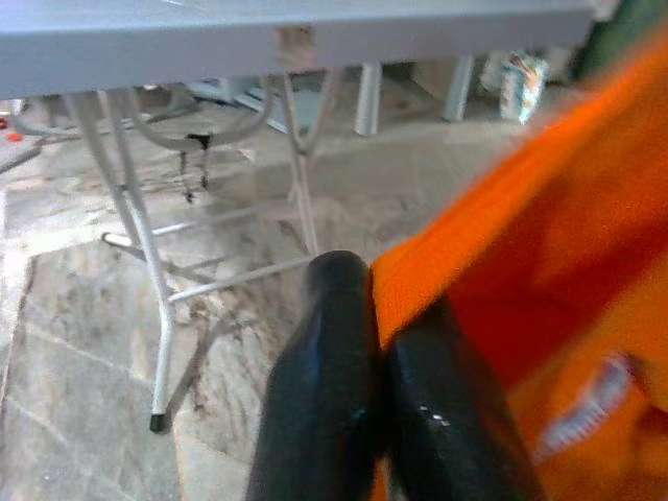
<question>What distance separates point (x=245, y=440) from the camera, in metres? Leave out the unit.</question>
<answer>0.824</answer>
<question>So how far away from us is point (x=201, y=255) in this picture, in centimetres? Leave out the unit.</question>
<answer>116.2</answer>
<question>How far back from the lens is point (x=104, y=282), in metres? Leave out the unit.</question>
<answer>1.071</answer>
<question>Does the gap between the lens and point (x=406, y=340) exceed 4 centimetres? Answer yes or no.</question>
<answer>yes</answer>
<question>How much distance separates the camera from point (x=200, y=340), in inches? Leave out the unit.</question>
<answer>38.3</answer>
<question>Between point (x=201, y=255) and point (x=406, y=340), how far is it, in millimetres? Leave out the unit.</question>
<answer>1166</answer>
